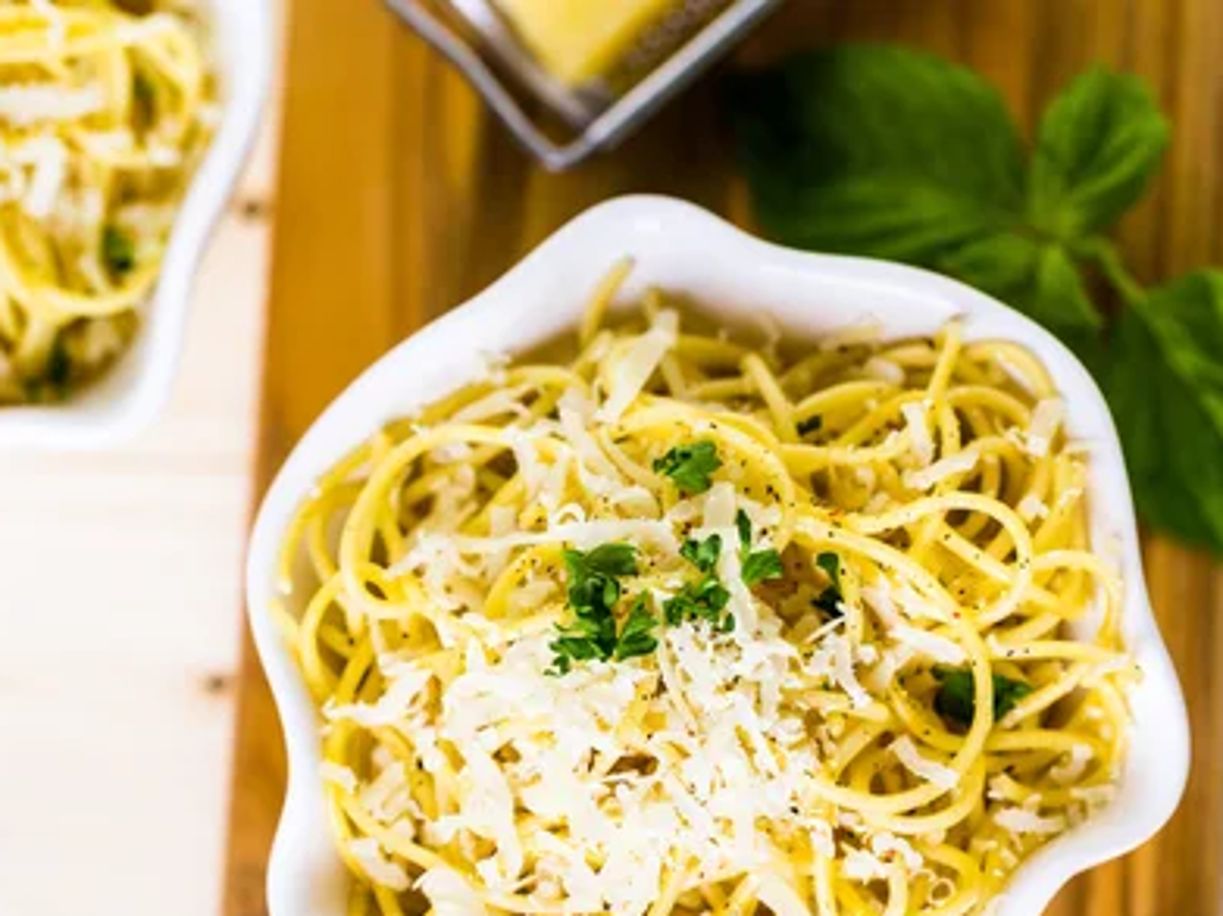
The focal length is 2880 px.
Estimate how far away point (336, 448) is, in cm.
42.5
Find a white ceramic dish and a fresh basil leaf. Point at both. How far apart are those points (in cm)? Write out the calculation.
White ceramic dish: pixel (736, 301), depth: about 43.0 cm
Fresh basil leaf: pixel (880, 154), depth: about 44.5 cm
Gap in the image plane: about 3.4 cm
Depth gap = 44.5 - 43.0 = 1.5 cm
Straight-line distance = sqrt(gap in the image plane^2 + depth gap^2) = sqrt(3.4^2 + 1.5^2) = 3.7 cm
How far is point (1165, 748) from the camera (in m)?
0.403
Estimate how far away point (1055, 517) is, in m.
0.406
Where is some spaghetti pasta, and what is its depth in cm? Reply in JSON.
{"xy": [708, 679], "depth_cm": 38.5}
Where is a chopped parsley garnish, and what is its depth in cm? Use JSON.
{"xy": [598, 608], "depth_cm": 39.0}
